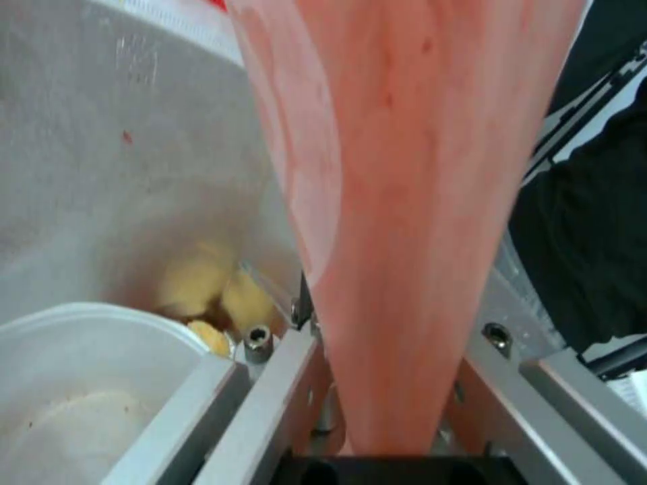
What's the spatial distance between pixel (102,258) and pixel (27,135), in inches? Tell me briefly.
From pixel (102,258) to pixel (27,135) it is 3.7 in.
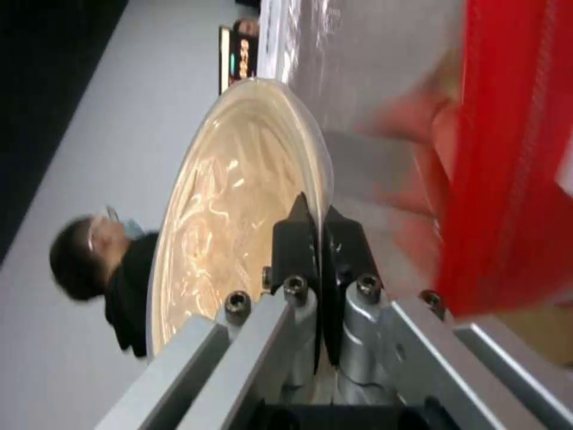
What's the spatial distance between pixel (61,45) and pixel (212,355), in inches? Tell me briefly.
From pixel (61,45) to pixel (212,355) it is 167.7 in.
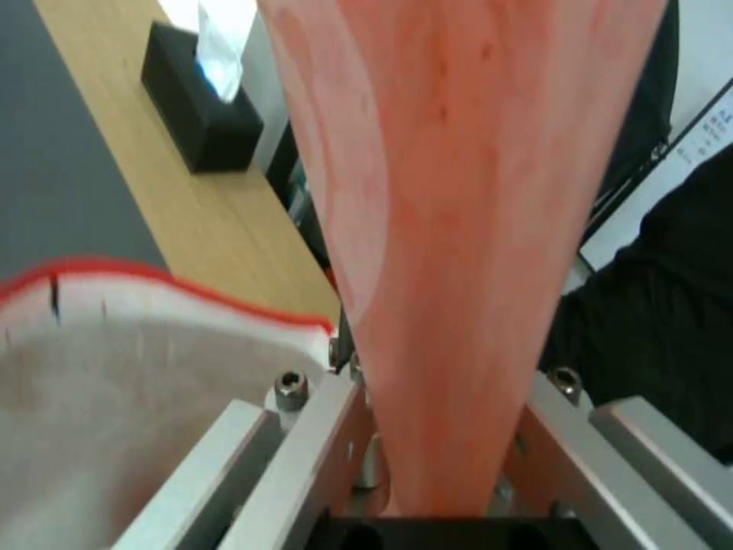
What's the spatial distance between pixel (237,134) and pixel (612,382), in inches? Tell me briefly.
From pixel (237,134) to pixel (612,382) it is 28.6 in.
